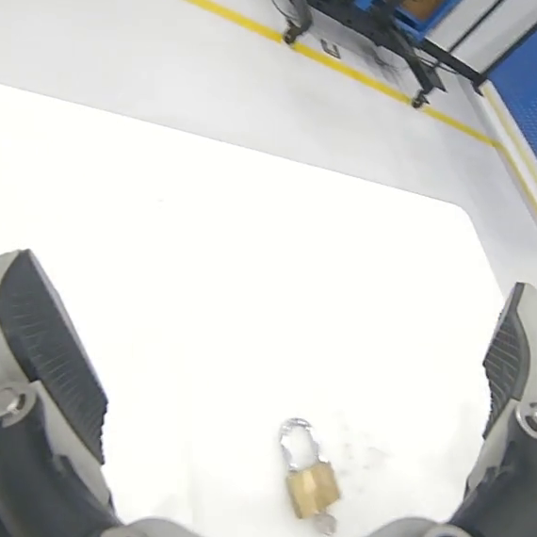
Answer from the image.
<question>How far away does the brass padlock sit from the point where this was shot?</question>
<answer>~371 millimetres</answer>
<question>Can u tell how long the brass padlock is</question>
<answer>~98 millimetres</answer>
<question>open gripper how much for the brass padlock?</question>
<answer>~42 millimetres</answer>
